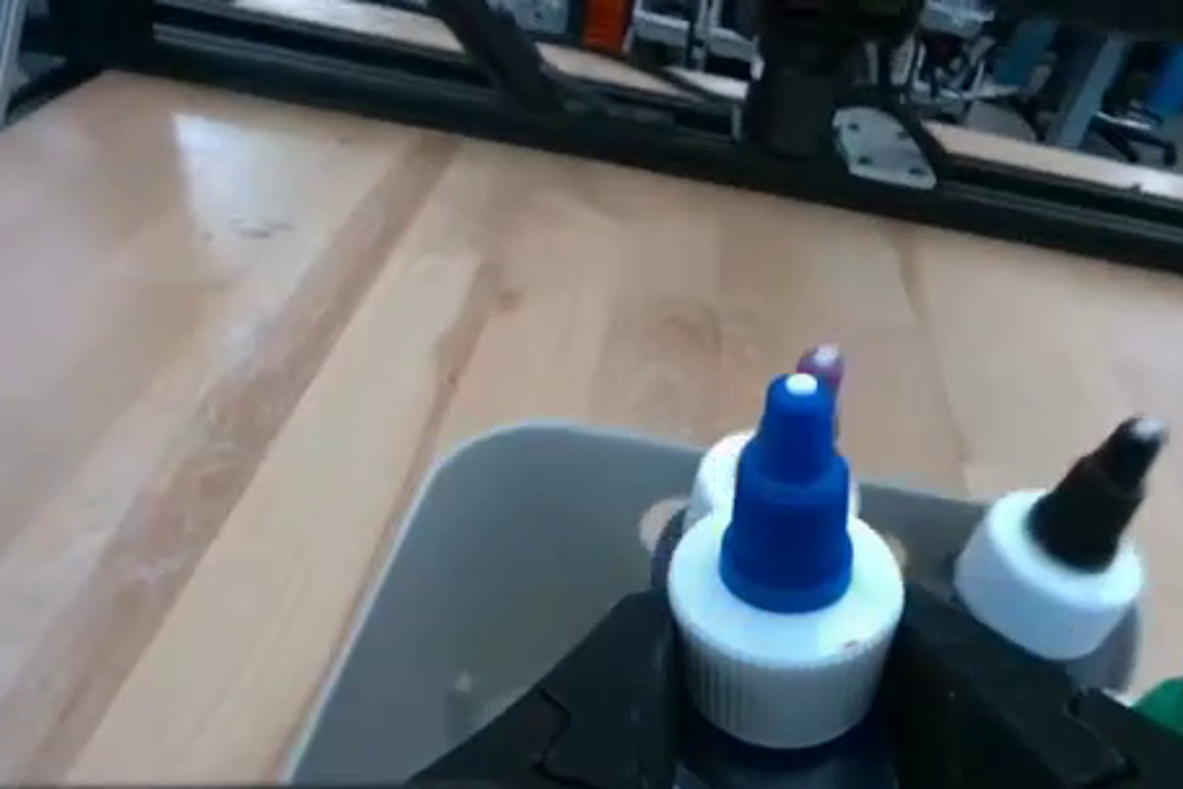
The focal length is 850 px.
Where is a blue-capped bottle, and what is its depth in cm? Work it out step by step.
Position in the image: (787, 595)
Endpoints: (682, 653), (887, 656)
Size in the image = sqrt((887 - 682)**2 + (656 - 653)**2) = 205 px
Physical size ~ 2.2 cm
Depth = focal length * physical size / size in the image = 850 * 2.2 / 205 = 9.1 cm
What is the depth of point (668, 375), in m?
0.325
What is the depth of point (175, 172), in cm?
36.8
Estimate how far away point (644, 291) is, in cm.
36.6
